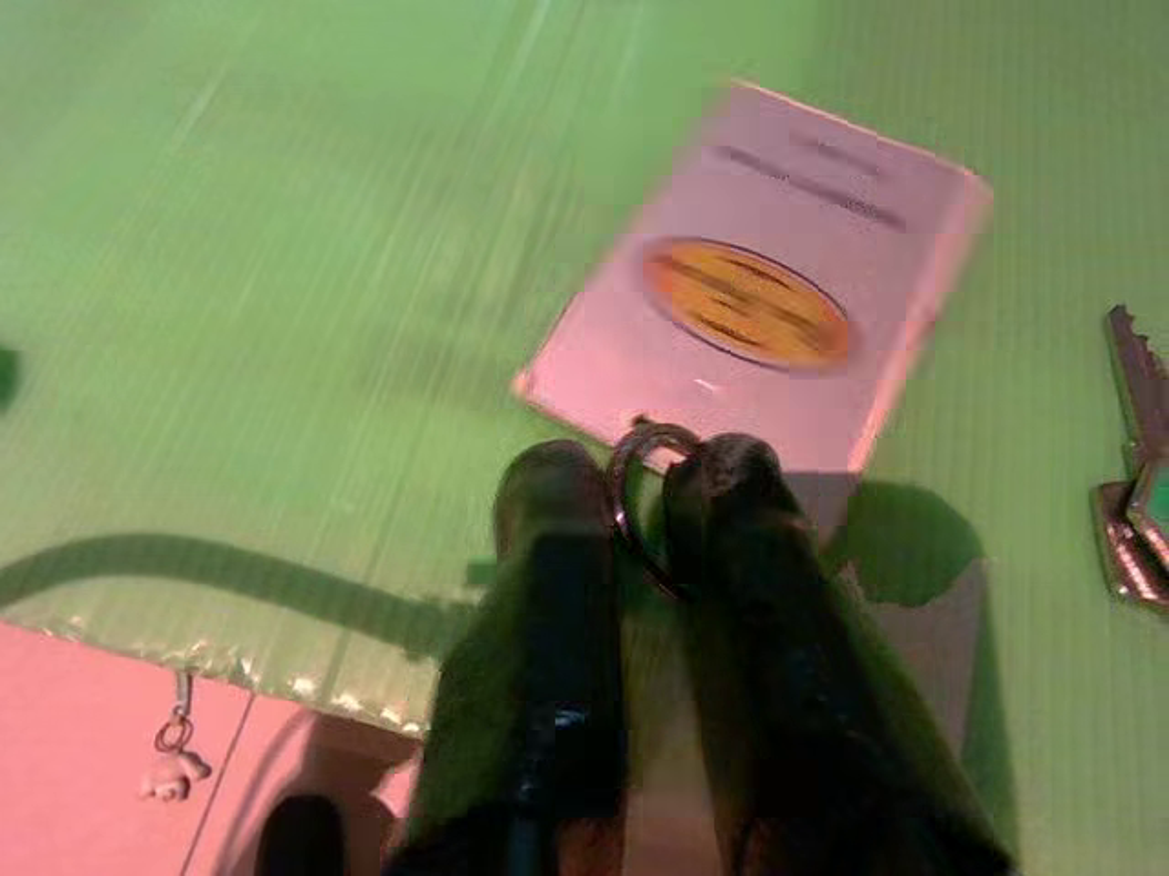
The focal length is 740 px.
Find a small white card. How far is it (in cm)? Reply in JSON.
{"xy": [779, 311], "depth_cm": 13.0}
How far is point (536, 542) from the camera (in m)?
0.079
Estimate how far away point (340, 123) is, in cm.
15.3
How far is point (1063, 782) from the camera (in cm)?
10.3
